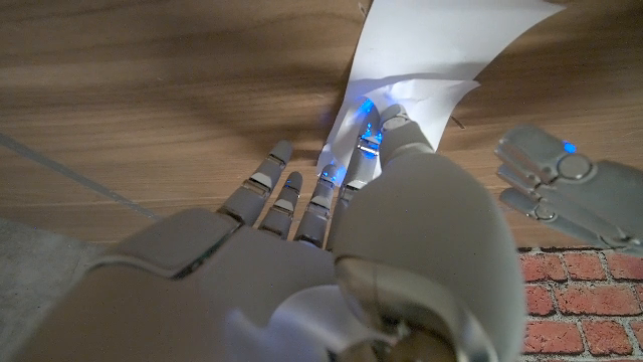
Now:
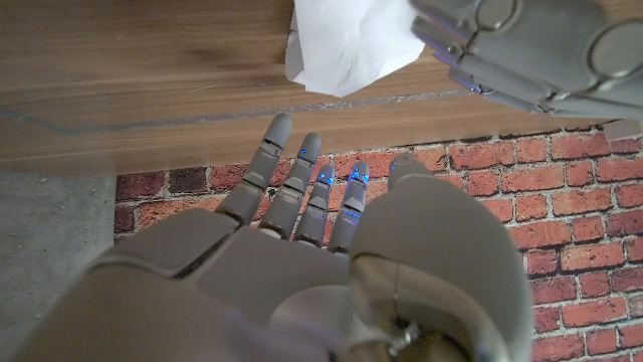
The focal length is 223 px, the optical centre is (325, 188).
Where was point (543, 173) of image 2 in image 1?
[608, 294]
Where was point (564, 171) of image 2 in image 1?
[635, 294]
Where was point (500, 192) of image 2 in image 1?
[558, 313]
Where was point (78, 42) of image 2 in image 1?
[214, 179]
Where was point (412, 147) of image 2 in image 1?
hidden
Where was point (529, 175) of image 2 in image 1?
[591, 295]
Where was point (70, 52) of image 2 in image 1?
[206, 184]
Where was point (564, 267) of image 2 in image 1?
out of view
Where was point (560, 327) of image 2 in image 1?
out of view
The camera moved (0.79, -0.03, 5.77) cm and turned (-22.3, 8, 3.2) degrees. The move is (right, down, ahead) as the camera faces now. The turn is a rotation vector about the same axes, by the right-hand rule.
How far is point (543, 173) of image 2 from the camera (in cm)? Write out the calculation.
In image 1: (608, 294)
Lens distortion: small, but non-square pixels can throw off triangulation
Depth by eye: about 59.3 cm
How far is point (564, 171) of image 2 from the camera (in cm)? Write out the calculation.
In image 1: (635, 294)
Lens distortion: small, but non-square pixels can throw off triangulation
Depth by eye: about 59.9 cm
